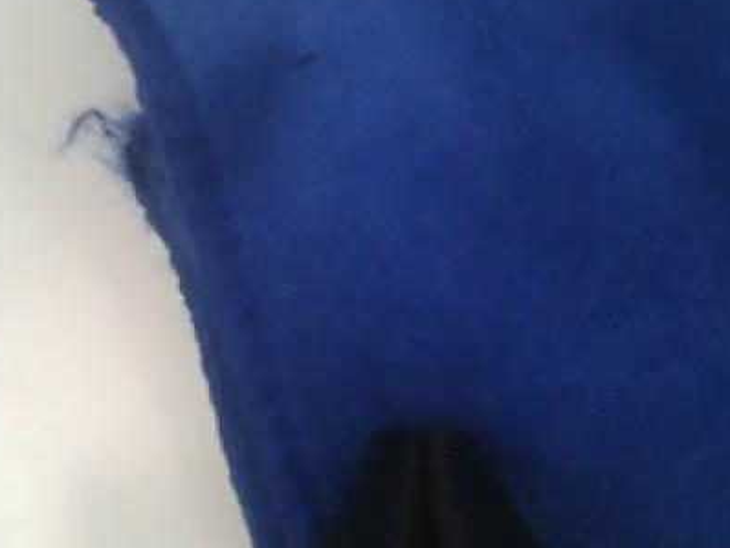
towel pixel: (x=598, y=189)
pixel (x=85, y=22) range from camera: 14 cm
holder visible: false
